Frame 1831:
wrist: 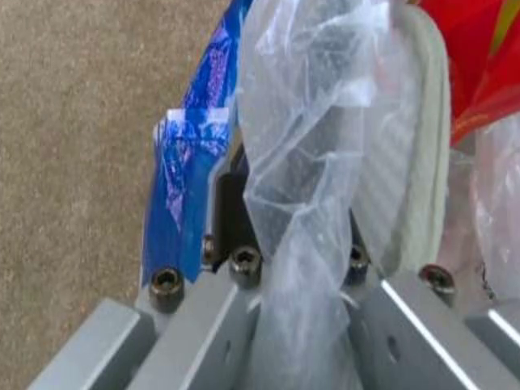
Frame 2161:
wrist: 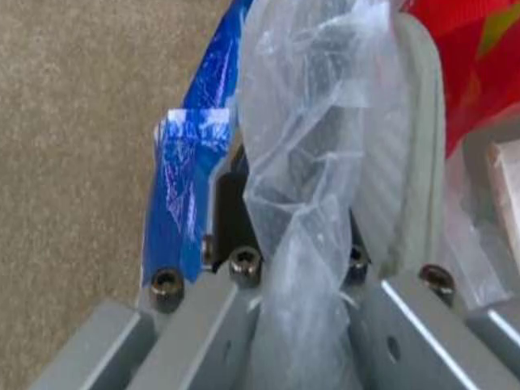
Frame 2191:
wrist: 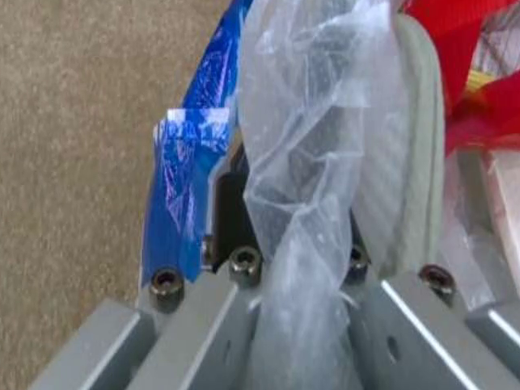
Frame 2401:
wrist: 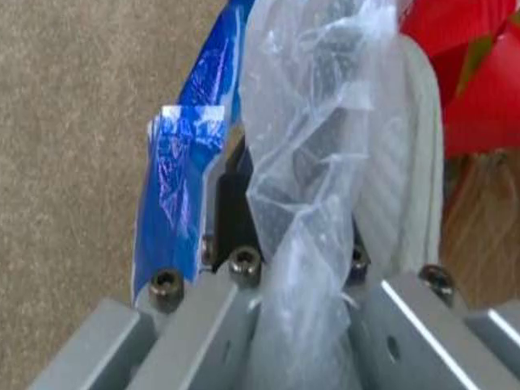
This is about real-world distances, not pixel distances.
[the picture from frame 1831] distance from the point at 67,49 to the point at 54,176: 10 centimeters
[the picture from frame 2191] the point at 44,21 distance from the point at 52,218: 16 centimeters
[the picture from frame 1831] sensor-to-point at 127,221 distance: 36 centimeters
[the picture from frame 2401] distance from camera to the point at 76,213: 36 centimeters
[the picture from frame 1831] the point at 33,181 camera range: 34 centimeters
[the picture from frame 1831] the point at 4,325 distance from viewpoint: 31 centimeters
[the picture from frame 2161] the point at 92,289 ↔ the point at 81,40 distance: 19 centimeters
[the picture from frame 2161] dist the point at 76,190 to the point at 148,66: 12 centimeters
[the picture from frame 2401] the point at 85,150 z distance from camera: 37 centimeters
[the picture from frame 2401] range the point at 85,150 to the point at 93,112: 3 centimeters
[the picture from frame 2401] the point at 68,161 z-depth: 37 centimeters
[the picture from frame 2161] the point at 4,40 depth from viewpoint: 36 centimeters
